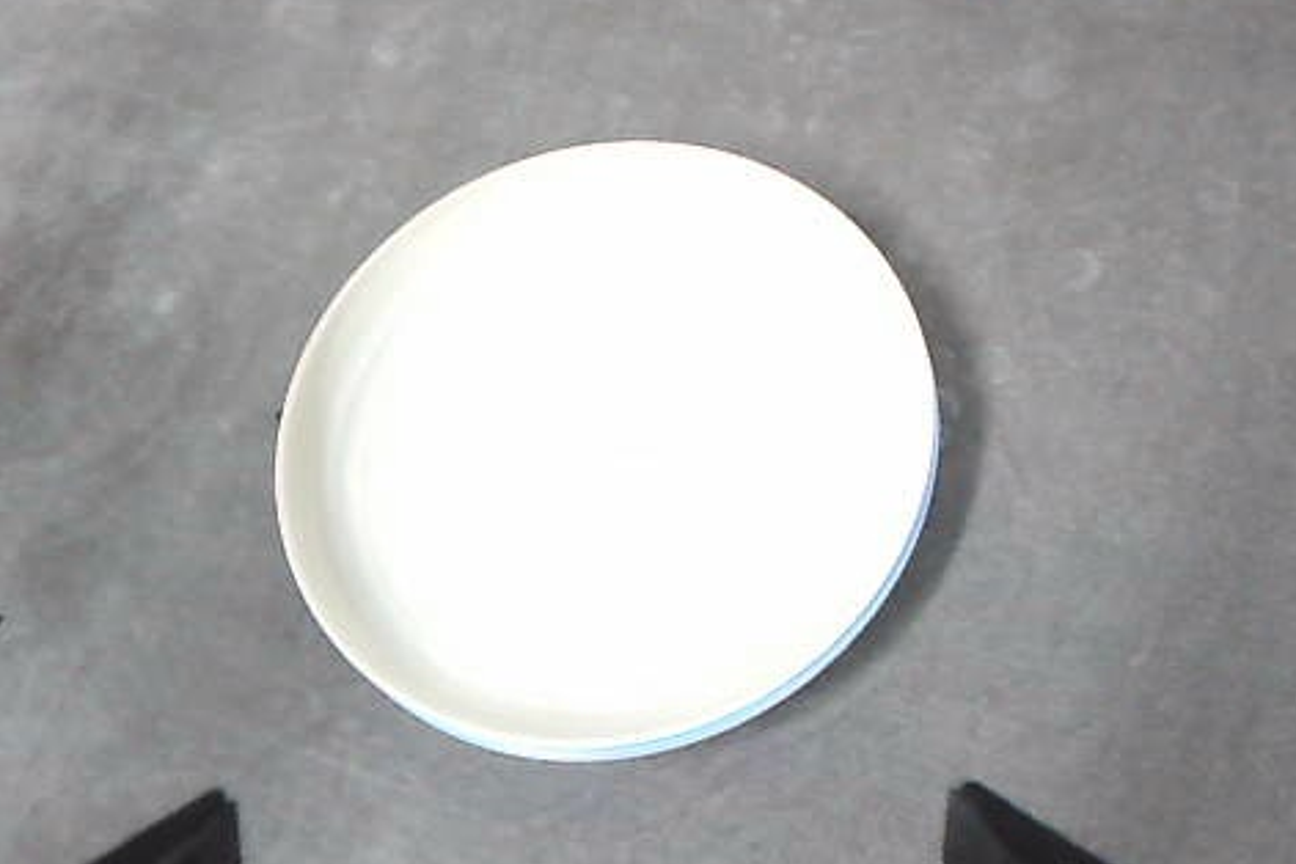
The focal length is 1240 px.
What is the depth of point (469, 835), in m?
0.367
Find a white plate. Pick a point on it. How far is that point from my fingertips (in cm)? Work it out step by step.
Where the fingertips would meet: pixel (601, 828), depth: about 12.3 cm
White plate: pixel (603, 444), depth: about 40.3 cm
Forward = object depth - fingertip depth = 40.3 - 12.3 = 28.0 cm
Right of the fingertips: about 0.3 cm
Down from the fingertips: about -5.8 cm
Distance = sqrt(forward^2 + right^2 + down^2) = sqrt(28.0^2 + 0.3^2 + (-5.8)^2) = 28.6 cm
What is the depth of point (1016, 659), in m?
0.347
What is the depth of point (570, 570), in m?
0.388
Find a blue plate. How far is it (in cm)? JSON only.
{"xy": [909, 521], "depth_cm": 34.8}
